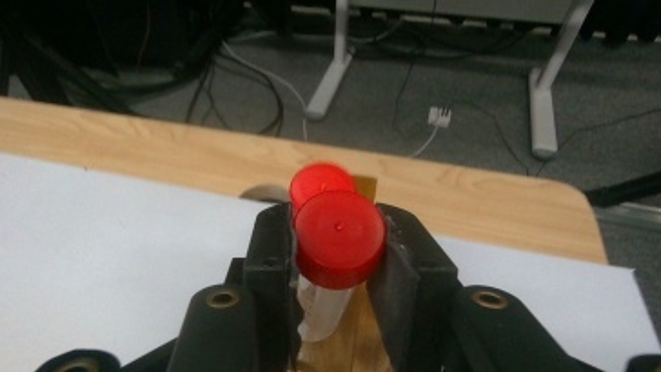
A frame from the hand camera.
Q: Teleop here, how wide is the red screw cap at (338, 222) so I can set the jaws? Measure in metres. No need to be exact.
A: Approximately 0.02 m.
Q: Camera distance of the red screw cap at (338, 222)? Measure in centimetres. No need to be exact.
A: Roughly 9 cm.
